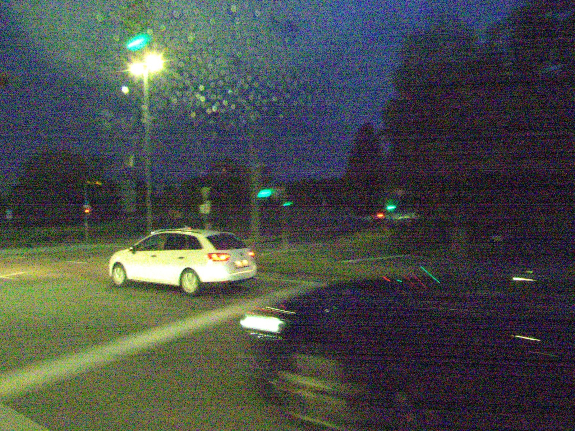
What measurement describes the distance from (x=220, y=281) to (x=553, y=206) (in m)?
16.4

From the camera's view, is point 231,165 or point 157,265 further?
point 231,165

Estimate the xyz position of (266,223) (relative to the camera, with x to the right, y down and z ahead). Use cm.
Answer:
(-356, 133, 5790)

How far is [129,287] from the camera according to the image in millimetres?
8521

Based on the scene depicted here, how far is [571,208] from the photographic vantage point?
18130mm

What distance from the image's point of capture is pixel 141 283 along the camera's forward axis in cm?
908

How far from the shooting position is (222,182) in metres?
60.8

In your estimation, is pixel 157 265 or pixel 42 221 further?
pixel 42 221

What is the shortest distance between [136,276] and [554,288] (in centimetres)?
800

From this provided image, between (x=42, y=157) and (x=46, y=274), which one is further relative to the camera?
(x=42, y=157)

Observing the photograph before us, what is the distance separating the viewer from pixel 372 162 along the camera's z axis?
28.7m

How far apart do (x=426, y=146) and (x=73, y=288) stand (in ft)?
66.4

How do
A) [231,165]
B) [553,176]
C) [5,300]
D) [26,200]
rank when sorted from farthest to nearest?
[231,165], [26,200], [553,176], [5,300]

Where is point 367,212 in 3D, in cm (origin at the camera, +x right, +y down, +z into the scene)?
(789, -27, 3538)

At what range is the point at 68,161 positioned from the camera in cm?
4574

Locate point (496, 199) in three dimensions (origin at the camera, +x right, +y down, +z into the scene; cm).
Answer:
(1134, -80, 1989)

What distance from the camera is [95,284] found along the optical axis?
29.4 feet

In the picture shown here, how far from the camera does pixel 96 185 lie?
47350mm

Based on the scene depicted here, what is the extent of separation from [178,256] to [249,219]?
5362 cm

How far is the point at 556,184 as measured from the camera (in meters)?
16.2

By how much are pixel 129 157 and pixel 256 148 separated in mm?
19781

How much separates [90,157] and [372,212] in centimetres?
3867

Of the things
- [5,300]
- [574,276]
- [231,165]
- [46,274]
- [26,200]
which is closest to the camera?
[574,276]
